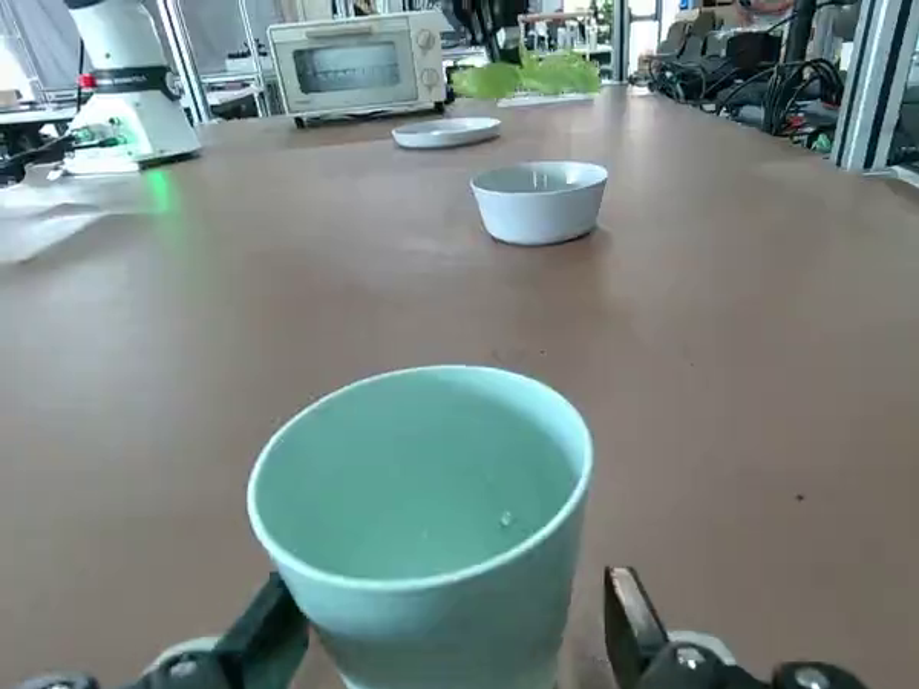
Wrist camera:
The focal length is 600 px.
L/R of the green cup located at 421,522 w.r.t. gripper: left
Aim at the green cup located at 421,522 image vertical direction: up
the green cup located at 421,522 approach depth from fingertips (mm): 12
